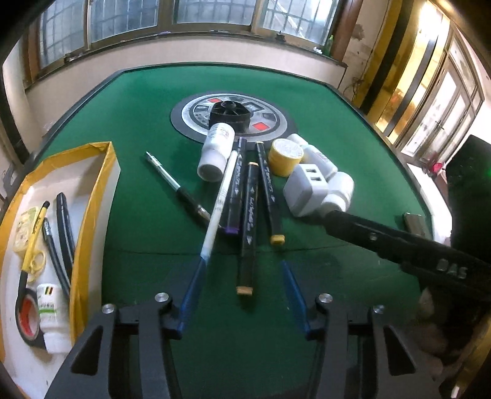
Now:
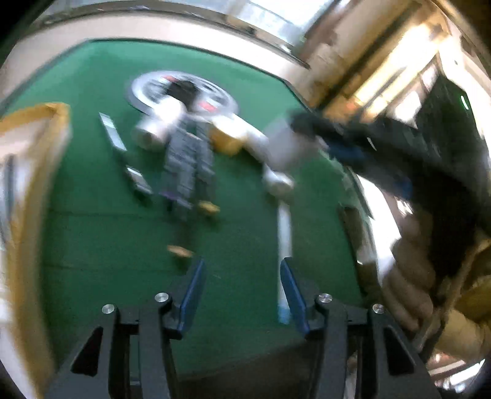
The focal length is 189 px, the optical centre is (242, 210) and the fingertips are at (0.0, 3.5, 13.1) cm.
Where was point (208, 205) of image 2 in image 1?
[272, 234]
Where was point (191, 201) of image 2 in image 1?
[254, 232]
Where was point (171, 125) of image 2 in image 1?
[225, 152]
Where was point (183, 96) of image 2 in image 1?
[231, 118]
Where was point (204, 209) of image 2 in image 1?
[269, 239]
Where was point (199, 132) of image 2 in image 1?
[254, 156]
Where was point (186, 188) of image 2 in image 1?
[247, 219]
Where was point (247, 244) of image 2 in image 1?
[316, 271]
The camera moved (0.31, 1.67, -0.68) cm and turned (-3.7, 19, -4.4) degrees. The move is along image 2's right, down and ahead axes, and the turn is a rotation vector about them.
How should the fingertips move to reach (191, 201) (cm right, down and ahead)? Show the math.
Match in image 1: (254, 232)
Lens distortion: small
With the camera's turn undone = (254, 232) rotated by (3.7, -19, 4.4) degrees = (189, 219)
Parallax in y = 219 − 201 = 18 px
Pixels from centre = 219 − 210 = 9 px
Depth = (focal length × move down − pixels from centre × move ahead) ÷ parallax = (189 × 1.67 − 9 × (-0.68)) ÷ 18 = (315.63 − (-6.12)) ÷ 18 = 321.75 ÷ 18 = 17.9 cm
Right of the camera = (x − centre x) × depth ÷ focal length = (191 − 242) × 17.9 ÷ 189 = -4.8 cm
Down from the camera = (y − centre y) × depth ÷ focal length = (201 − 210) × 17.9 ÷ 189 = -0.9 cm
From the fingertips = (right, down, depth) − fingertips = (-4.8, -0.9, 17.9) − (0.0, 3.5, 13.1) = (-4.8, -4.4, 4.8) cm
Between the fingers? no
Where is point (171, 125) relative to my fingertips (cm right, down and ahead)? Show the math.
Match in image 1: (225, 152)
Lens distortion: too large to triangulate
Depth ≈ 19.7 cm
Right of the camera ≈ -8.4 cm
Down from the camera ≈ -10.1 cm
From the fingertips = (right, down, depth) − fingertips = (-8.4, -10.1, 19.7) − (0.0, 3.5, 13.1) = (-8.4, -13.6, 6.6) cm
Between the fingers? no
